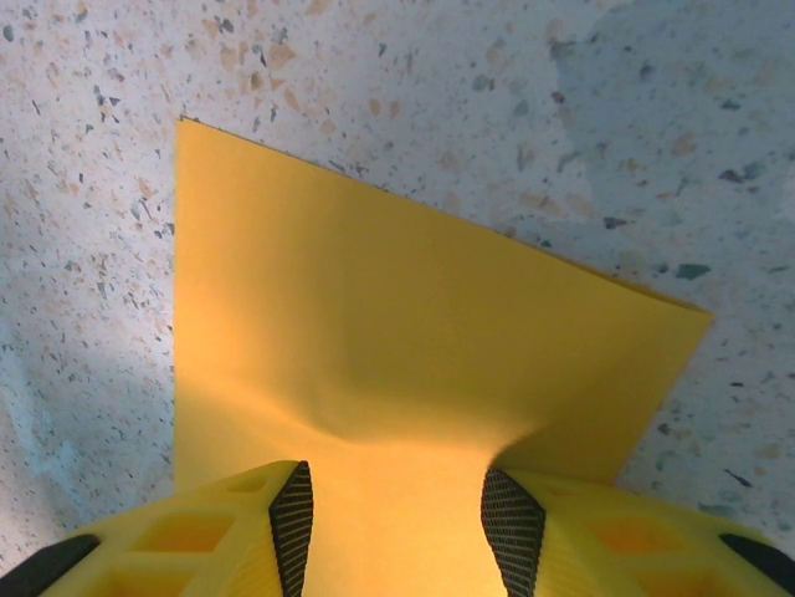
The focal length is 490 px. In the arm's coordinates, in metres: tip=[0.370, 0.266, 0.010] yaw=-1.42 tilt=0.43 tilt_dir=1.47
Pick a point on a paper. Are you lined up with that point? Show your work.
Paper: pixel (368, 336)
Spot straight below the gripper: (414, 471)
Gap right in the image ≈ -0.008 m
Gap up in the image ≈ 0.028 m
Image right, in the arm's axes = (cos(yaw), sin(yaw)) = (cos(-1.42), sin(-1.42)) = (0.150, -0.989)
Image up, in the arm's axes = (-sin(yaw), cos(yaw)) = (0.989, 0.150)
Move = gap right * image right + gap up * image up = -0.008 * (0.150, -0.989) + 0.028 * (0.989, 0.150) = (0.026, 0.012) m
Target = tip + move = (0.370, 0.266) + (0.026, 0.012) = (0.396, 0.278) m
Length of the move = sqrt(0.026^2 + 0.012^2) = 0.029 m
Lined up (within 0.02 m)? 0.029 >= 0.02, so no
